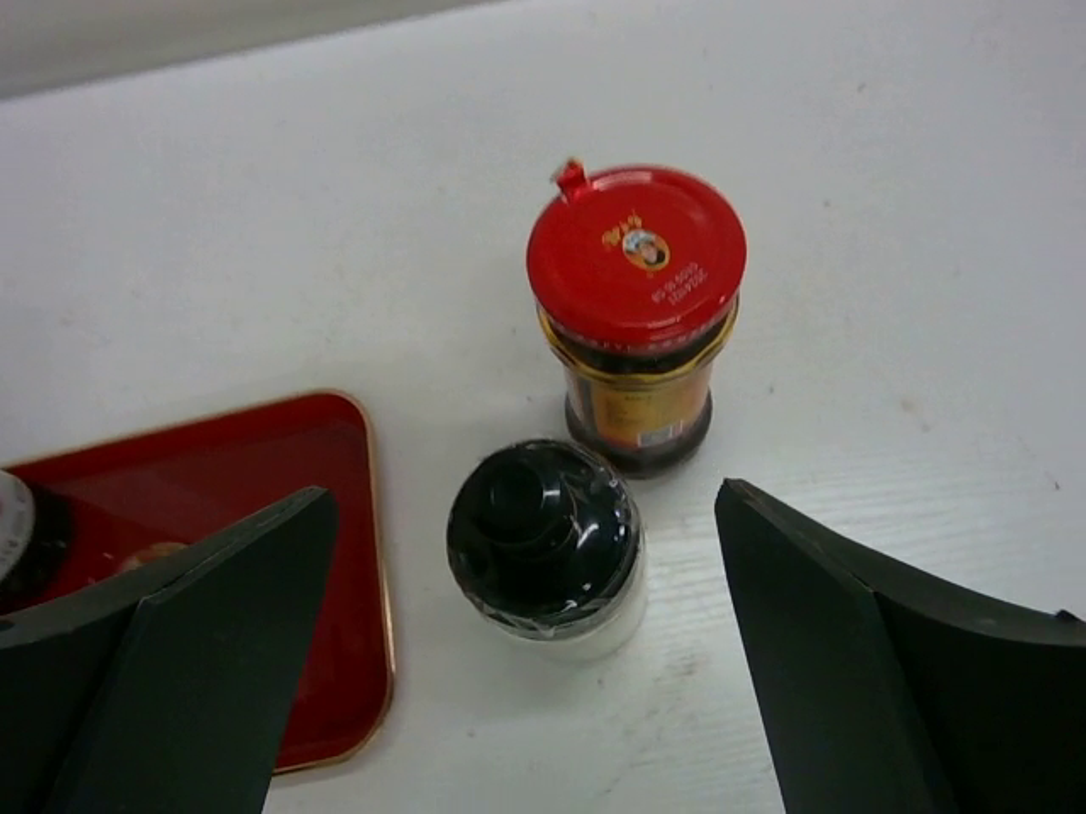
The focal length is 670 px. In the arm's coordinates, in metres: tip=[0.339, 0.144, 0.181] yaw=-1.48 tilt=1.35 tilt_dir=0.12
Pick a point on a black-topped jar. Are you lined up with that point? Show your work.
Black-topped jar: pixel (543, 535)
Where the gripper would land, going straight down: (540, 527)
Error right in the picture ~ 0.000 m
Error up in the picture ~ -0.001 m
Picture right, in the arm's axes = (cos(yaw), sin(yaw)) = (cos(-1.48), sin(-1.48)) = (0.091, -0.996)
Picture up, in the arm's axes = (-sin(yaw), cos(yaw)) = (0.996, 0.091)
Move = error right * picture right + error up * picture up = 0.000 * (0.091, -0.996) + (-0.001) * (0.996, 0.091) = (-0.001, 0.000) m
New position = tip + move = (0.339, 0.144) + (-0.001, 0.000) = (0.338, 0.144) m
Length of the move = sqrt((-0.001)**2 + 0.000**2) = 0.001 m
Lined up (within 0.02 m)? 0.001 < 0.02, so yes
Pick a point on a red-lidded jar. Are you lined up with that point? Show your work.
Red-lidded jar: pixel (640, 306)
Where the gripper would land, going straight down: (540, 527)
Error right in the picture ~ 0.030 m
Error up in the picture ~ 0.063 m
Picture right, in the arm's axes = (cos(yaw), sin(yaw)) = (cos(-1.48), sin(-1.48)) = (0.091, -0.996)
Picture up, in the arm's axes = (-sin(yaw), cos(yaw)) = (0.996, 0.091)
Move = error right * picture right + error up * picture up = 0.030 * (0.091, -0.996) + 0.063 * (0.996, 0.091) = (0.065, -0.024) m
New position = tip + move = (0.339, 0.144) + (0.065, -0.024) = (0.404, 0.120) m
Length of the move = sqrt(0.065**2 + (-0.024)**2) = 0.069 m
Lined up (within 0.02 m)? 0.069 >= 0.02, so no
